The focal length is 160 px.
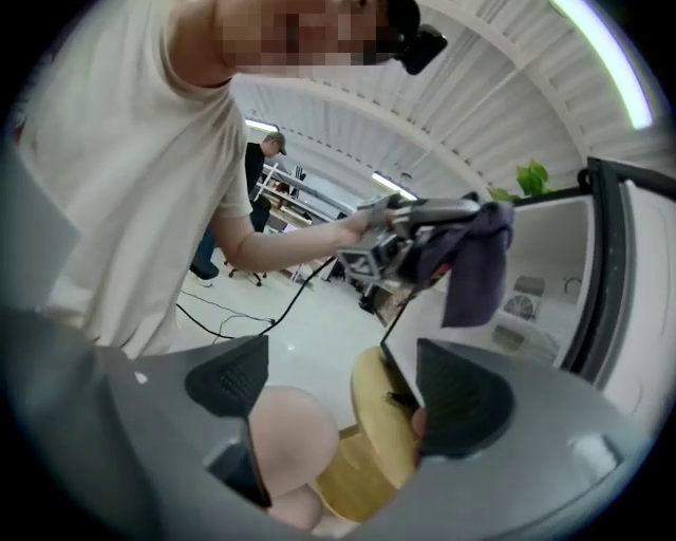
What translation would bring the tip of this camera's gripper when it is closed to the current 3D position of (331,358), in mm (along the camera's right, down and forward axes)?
(-74, 894, 1336)

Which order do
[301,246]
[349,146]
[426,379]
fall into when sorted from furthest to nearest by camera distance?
[349,146], [301,246], [426,379]

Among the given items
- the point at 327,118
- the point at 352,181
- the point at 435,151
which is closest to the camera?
the point at 435,151

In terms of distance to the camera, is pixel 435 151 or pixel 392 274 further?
pixel 435 151

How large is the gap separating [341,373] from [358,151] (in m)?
3.423

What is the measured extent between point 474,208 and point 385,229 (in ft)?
0.367

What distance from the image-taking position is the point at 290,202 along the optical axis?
2.963m

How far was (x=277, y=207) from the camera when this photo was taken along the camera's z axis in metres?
2.844

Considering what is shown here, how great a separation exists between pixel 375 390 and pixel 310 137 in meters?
3.816

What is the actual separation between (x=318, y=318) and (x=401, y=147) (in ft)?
9.279

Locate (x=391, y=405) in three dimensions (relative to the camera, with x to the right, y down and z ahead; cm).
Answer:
(10.3, 27.8, 24.3)

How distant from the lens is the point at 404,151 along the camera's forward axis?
81.92 inches

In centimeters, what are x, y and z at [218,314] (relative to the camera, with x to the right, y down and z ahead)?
(-103.1, 43.0, 112.5)

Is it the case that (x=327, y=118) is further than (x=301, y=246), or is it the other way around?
(x=327, y=118)

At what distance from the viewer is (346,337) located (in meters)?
2.003

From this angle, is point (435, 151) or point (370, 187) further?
point (370, 187)

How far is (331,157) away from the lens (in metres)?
2.937

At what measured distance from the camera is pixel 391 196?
0.713 feet

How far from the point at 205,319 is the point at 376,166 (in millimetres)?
3511

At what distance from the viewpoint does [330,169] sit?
3.155 m

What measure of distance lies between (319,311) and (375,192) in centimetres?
270.1

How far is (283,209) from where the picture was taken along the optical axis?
286.4 cm

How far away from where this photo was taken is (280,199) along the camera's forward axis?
287.8cm

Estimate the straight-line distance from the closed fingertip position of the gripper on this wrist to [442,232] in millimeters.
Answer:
157

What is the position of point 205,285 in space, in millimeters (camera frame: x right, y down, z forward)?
(-1357, 222, 1321)

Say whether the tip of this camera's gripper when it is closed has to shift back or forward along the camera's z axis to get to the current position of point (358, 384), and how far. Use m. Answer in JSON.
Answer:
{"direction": "forward", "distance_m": 0.186}

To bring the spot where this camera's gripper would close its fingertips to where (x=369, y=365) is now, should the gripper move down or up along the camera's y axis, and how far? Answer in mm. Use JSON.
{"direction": "down", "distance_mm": 214}
